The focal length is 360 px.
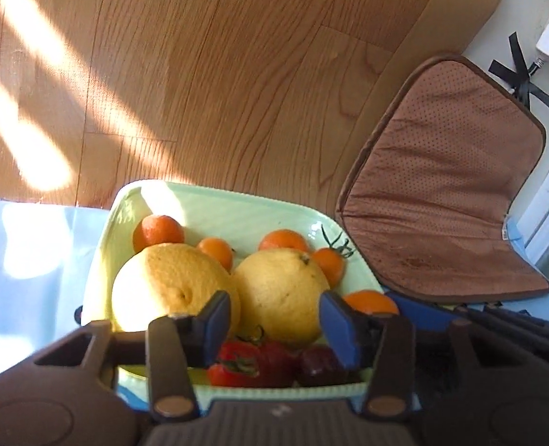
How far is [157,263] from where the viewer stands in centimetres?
16.9

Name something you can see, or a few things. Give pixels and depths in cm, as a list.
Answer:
- pale green square bowl (234, 203): 28.1 cm
- brown seat cushion (451, 193): 46.6 cm
- wood-grain floor (200, 29): 25.4 cm

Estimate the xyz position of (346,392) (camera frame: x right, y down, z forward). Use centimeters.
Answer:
(3.3, 7.8, 15.0)

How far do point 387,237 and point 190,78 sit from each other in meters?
0.271

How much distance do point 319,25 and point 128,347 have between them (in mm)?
286

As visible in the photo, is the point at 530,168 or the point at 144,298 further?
the point at 530,168

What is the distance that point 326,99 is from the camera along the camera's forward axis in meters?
0.341

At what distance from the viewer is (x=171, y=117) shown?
0.307 m

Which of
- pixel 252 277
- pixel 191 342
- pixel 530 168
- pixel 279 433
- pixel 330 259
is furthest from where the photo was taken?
pixel 530 168

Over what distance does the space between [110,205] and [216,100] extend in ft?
0.463

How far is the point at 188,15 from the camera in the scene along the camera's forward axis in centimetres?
24.2

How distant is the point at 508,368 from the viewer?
64mm

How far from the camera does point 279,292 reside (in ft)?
0.650

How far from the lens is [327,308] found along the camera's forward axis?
13.1 centimetres

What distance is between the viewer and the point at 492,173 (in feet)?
1.508

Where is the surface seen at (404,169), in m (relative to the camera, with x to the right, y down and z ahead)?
(0.154, -0.063, 0.404)

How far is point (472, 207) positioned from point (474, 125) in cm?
15.8

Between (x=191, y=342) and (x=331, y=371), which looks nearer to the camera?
(x=191, y=342)
